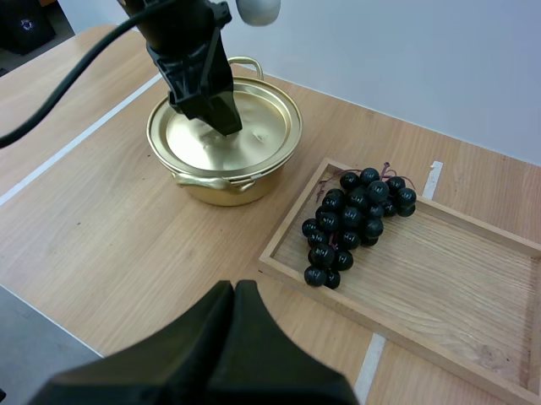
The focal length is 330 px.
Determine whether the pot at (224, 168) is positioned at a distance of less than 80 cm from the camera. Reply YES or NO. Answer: YES.
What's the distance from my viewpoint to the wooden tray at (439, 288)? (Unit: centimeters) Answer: 32.4
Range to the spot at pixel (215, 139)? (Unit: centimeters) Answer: 34.7
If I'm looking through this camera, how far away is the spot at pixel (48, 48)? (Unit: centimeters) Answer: 205.0
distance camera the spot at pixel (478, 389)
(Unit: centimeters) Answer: 28.0
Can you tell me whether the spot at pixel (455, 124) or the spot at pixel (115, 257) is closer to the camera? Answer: spot at pixel (115, 257)
